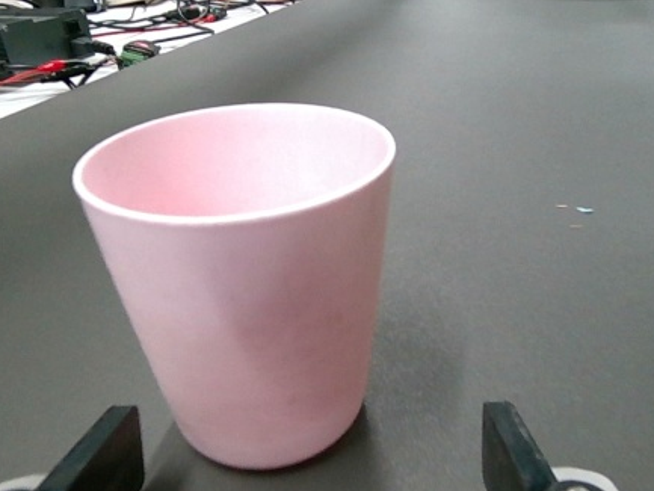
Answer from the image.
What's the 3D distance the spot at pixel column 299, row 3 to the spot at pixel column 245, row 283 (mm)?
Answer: 1006 mm.
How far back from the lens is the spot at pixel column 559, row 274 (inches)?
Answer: 9.2 in.
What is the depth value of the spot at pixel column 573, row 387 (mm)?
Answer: 180 mm.
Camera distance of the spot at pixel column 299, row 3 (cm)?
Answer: 102.4 cm.
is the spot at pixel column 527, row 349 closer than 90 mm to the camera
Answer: No.
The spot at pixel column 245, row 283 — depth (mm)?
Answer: 118 mm.
